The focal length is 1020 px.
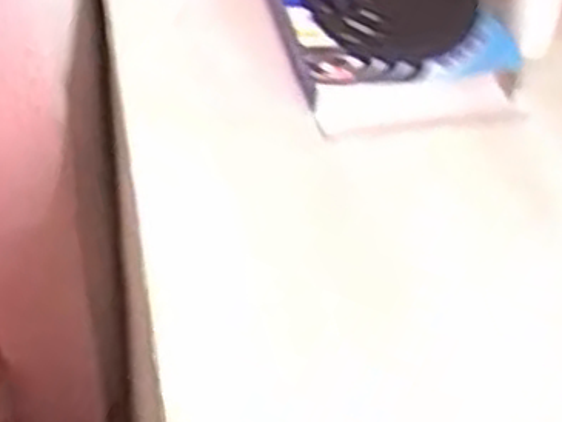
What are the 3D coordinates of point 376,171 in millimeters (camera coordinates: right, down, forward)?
(58, -24, 641)

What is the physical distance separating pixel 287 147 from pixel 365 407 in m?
0.189

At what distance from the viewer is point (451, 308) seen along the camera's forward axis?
0.660m

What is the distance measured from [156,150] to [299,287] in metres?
0.132

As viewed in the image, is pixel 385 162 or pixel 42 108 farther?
pixel 42 108

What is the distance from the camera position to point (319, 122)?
25.42 inches

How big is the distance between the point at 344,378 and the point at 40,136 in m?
0.315

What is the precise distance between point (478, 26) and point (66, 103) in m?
0.336

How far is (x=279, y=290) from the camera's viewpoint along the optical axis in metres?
0.688

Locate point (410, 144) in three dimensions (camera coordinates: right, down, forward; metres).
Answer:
(0.079, -0.041, 0.638)

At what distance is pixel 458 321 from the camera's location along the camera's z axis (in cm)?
66.3

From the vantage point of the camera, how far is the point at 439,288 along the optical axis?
0.658 meters

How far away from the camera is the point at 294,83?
64.7 centimetres

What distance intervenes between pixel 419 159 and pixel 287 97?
3.54 inches

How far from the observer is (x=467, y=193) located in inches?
24.95

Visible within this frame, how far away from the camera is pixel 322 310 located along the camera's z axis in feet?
2.249

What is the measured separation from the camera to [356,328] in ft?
2.236

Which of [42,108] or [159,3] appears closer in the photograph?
[159,3]

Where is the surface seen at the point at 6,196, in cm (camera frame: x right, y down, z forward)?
(-22.7, -1.2, 83.2)

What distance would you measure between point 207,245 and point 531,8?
10.37 inches
